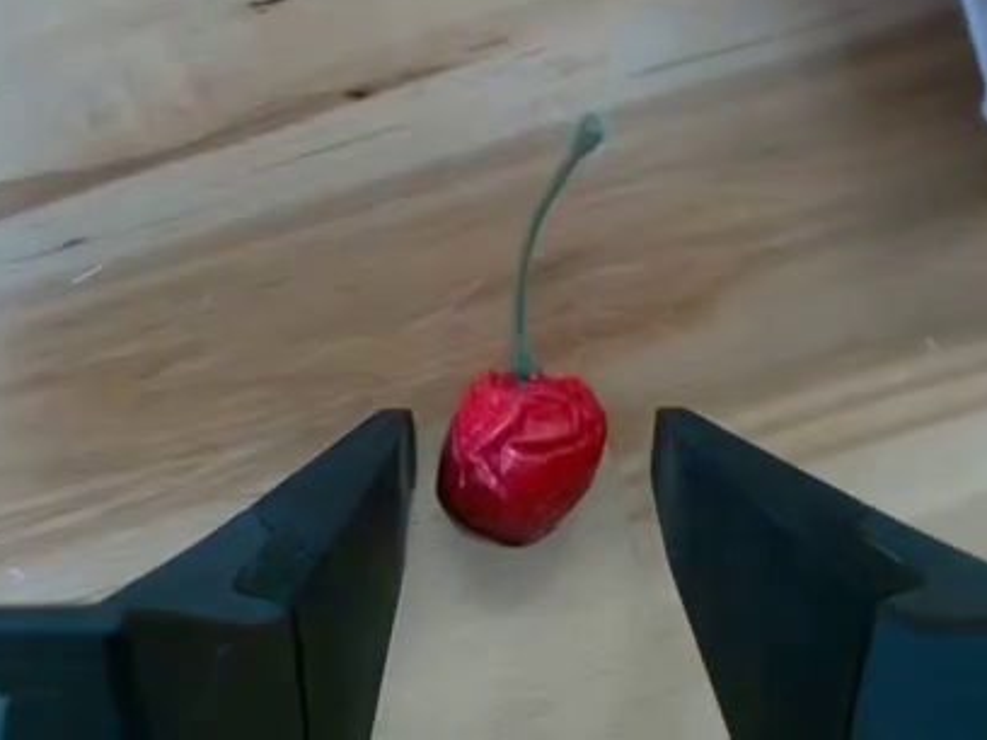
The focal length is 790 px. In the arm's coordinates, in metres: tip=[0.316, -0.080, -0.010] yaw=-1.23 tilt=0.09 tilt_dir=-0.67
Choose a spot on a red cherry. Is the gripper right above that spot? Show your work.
Red cherry: pixel (521, 453)
Going straight down, the gripper lands at: (535, 444)
Gap right in the image: about -0.005 m
Gap up in the image: about 0.005 m
Image right, in the arm's axes = (cos(yaw), sin(yaw)) = (cos(-1.23), sin(-1.23)) = (0.334, -0.942)
Image up, in the arm's axes = (-sin(yaw), cos(yaw)) = (0.942, 0.334)
Move = gap right * image right + gap up * image up = -0.005 * (0.334, -0.942) + 0.005 * (0.942, 0.334) = (0.003, 0.006) m
Target = tip + move = (0.316, -0.080) + (0.003, 0.006) = (0.319, -0.074) m
Length of the move = sqrt(0.003^2 + 0.006^2) = 0.007 m
Lined up (within 0.02 m)? 0.007 < 0.02, so yes
